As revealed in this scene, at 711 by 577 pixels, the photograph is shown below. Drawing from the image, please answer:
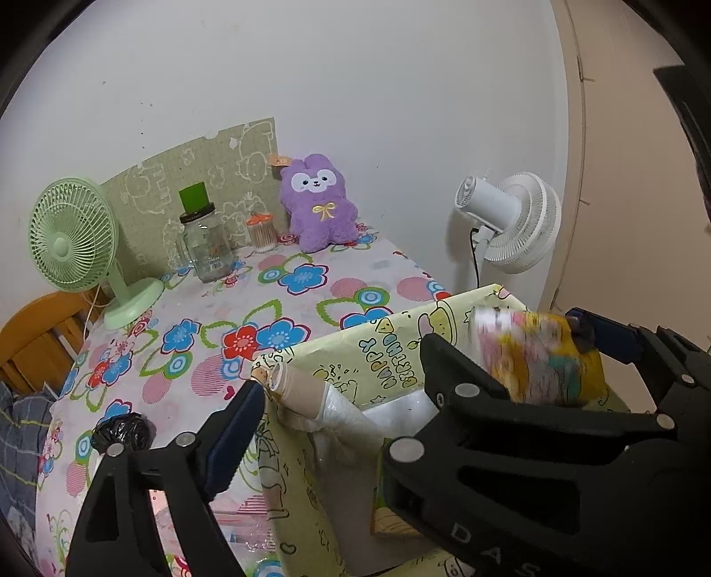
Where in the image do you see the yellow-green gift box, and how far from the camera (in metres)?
(400,341), 0.187 metres

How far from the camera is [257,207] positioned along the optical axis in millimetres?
559

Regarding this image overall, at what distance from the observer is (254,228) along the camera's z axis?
0.50 m

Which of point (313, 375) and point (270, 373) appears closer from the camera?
point (270, 373)

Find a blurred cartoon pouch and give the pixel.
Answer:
[538, 355]

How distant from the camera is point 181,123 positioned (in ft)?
1.25

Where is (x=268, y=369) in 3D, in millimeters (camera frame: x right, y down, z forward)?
(-54, 35, 155)

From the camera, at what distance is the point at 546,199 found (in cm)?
48.4

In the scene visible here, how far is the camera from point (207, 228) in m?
0.42

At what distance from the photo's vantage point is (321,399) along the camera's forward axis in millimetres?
160

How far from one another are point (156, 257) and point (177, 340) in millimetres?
327

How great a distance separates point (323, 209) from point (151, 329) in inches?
14.98

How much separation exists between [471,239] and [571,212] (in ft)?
2.05

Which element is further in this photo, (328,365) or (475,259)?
(475,259)

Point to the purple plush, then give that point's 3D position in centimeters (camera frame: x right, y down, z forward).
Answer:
[318,202], at (-7.5, -20.1, 48.1)

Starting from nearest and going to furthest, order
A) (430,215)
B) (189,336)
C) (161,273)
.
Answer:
1. (189,336)
2. (161,273)
3. (430,215)

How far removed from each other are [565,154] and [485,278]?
63.8 cm

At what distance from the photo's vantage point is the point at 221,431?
0.245 feet

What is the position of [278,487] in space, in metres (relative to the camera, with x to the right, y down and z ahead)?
(-0.035, 0.079, 0.100)

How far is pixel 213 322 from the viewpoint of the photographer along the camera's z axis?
1.196 ft
